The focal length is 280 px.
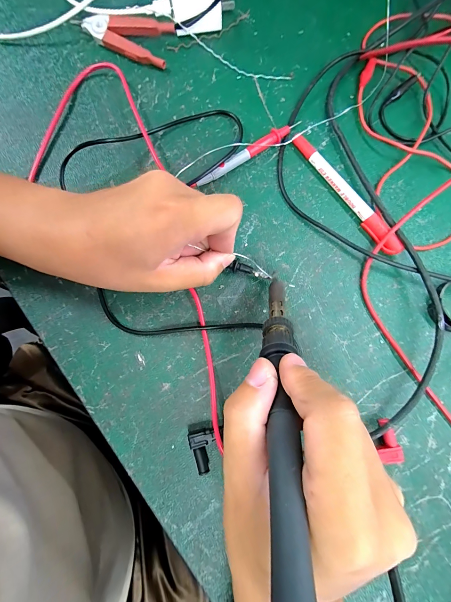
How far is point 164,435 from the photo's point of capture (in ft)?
0.72

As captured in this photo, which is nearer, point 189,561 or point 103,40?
point 189,561

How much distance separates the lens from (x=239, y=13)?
289mm

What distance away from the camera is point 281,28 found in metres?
0.29

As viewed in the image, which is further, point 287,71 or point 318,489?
point 287,71

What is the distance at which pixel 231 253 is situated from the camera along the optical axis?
8.09 inches

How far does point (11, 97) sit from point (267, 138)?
0.25 metres

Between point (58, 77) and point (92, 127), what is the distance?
2.55 inches

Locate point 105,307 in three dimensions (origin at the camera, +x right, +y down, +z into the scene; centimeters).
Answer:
(-10.0, 0.6, 23.6)

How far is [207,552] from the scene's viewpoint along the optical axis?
0.21 meters

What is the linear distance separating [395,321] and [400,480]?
12.2cm

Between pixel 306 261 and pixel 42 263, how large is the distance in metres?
0.20

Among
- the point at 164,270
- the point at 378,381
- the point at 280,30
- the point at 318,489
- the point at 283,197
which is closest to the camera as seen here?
the point at 318,489

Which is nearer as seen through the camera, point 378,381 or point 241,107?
point 378,381

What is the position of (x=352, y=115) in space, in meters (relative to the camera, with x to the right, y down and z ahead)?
(0.121, -0.177, 0.269)

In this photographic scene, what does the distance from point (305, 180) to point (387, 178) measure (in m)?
0.07

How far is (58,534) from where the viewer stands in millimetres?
255

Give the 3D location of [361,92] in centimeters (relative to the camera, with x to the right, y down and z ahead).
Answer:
(13.1, -20.1, 27.2)

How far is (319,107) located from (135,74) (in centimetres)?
18.3

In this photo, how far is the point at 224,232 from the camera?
0.593ft

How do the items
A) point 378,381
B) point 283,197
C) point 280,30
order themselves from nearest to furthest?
point 378,381
point 283,197
point 280,30

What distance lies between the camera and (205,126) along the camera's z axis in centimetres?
26.8

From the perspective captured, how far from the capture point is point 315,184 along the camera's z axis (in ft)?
0.85
